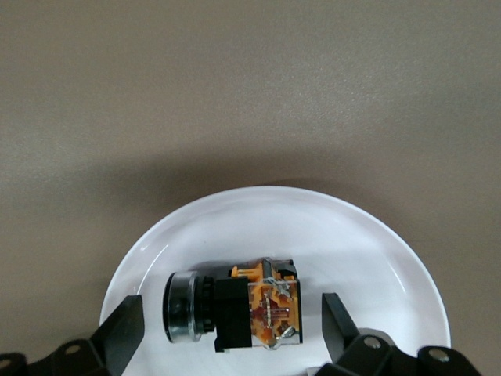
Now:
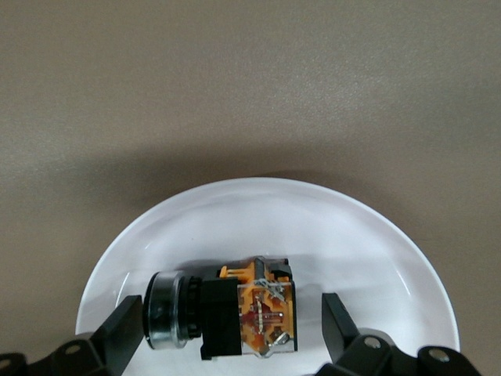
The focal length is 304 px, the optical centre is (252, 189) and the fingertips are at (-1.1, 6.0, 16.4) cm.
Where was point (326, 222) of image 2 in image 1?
[327, 225]
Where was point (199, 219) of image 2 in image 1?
[210, 224]
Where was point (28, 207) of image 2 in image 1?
[53, 213]
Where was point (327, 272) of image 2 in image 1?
[328, 272]
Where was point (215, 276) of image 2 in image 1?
[227, 275]
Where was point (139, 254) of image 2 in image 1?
[156, 257]
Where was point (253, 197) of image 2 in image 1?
[260, 204]
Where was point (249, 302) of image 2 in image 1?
[258, 298]
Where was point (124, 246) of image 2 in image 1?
[143, 249]
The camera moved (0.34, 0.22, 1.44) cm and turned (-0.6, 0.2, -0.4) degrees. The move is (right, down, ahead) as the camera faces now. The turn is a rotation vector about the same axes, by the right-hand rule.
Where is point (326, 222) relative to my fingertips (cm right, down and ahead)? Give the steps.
Same point in image 1: (327, 225)
Lens distortion: small
Corrected for the turn = (327, 225) rotated by (0.6, -0.2, 0.4) degrees = (326, 222)
Shift in x = 326 - 326 = 0 px, too small to triangulate
Estimated depth ~ 14.4 cm
Right of the camera = (x - centre x) * depth / focal length = (326 - 252) * 14.4 / 304 = 3.5 cm
Down from the camera = (y - centre y) * depth / focal length = (222 - 189) * 14.4 / 304 = 1.6 cm
From the fingertips = (right, down, depth) - fingertips = (3.5, 1.6, 14.4) - (-1.1, 6.0, 16.4) = (4.6, -4.4, -2.0) cm
Between the fingers? no
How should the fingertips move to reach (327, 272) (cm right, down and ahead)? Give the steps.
Same point in image 1: (328, 272)
Lens distortion: small
Corrected for the turn = (328, 272) rotated by (0.6, -0.2, 0.4) degrees = (326, 269)
Shift in y = 269 - 272 = -3 px, too small to triangulate
Estimated depth ~ 15.2 cm
Right of the camera = (x - centre x) * depth / focal length = (327 - 252) * 15.2 / 304 = 3.8 cm
Down from the camera = (y - centre y) * depth / focal length = (272 - 189) * 15.2 / 304 = 4.1 cm
From the fingertips = (right, down, depth) - fingertips = (3.8, 4.1, 15.2) - (-1.1, 6.0, 16.4) = (4.9, -1.9, -1.2) cm
Between the fingers? no
